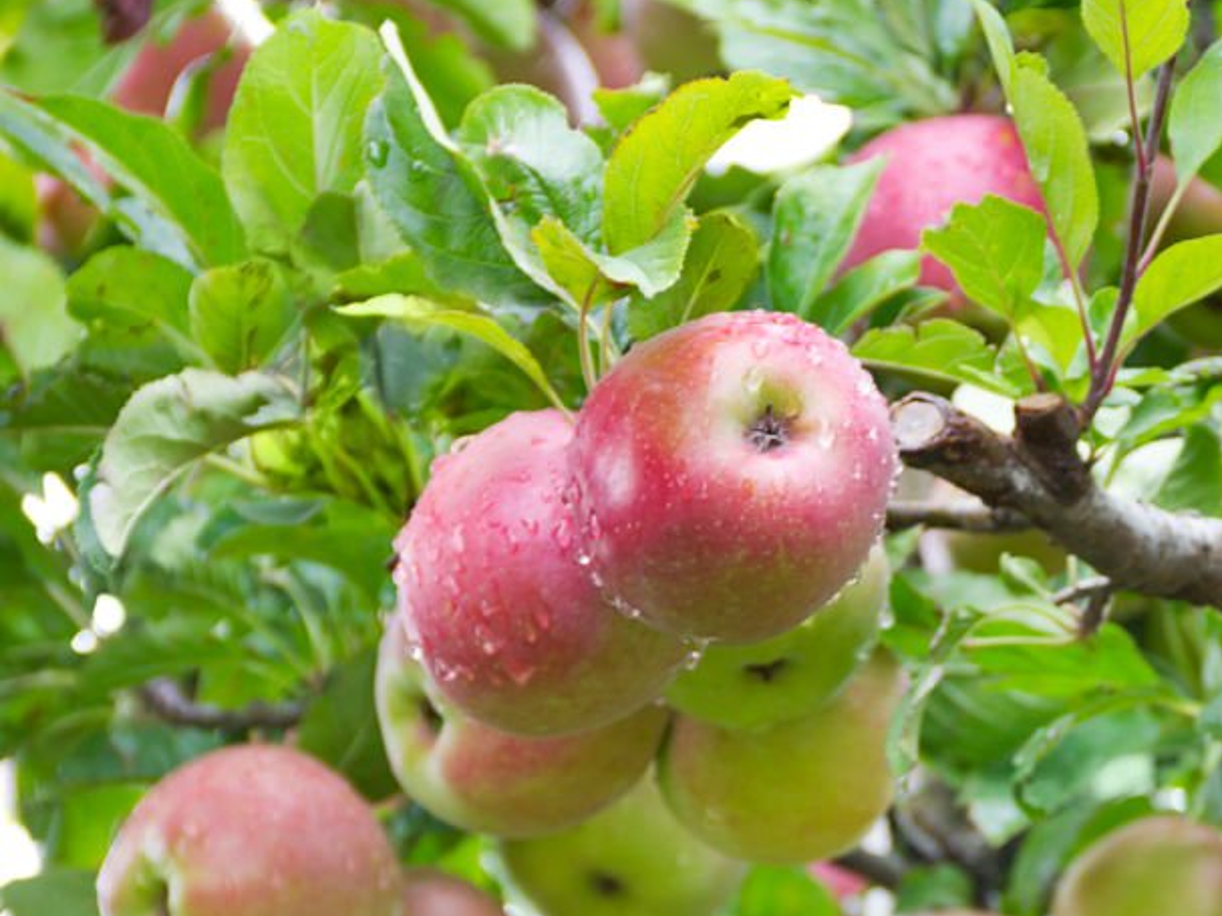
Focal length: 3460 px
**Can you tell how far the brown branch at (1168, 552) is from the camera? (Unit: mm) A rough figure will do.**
approximately 802 mm

